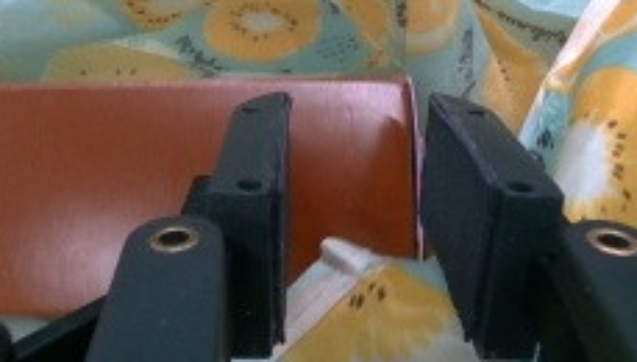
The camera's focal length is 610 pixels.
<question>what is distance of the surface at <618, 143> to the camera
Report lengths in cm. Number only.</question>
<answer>10.1</answer>
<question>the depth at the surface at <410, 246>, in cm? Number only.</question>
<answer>11.6</answer>
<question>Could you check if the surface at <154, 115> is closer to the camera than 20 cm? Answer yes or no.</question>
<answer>Yes.</answer>
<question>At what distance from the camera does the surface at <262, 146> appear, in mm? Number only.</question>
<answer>84</answer>
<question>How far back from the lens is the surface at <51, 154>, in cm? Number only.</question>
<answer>12.0</answer>
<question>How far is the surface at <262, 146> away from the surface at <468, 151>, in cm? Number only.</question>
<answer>2.8</answer>
